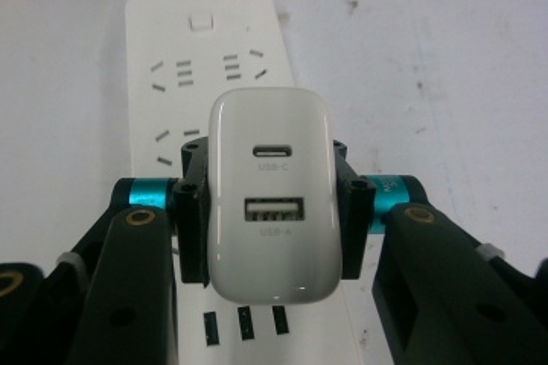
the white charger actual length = 6 centimeters
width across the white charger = 3 centimeters
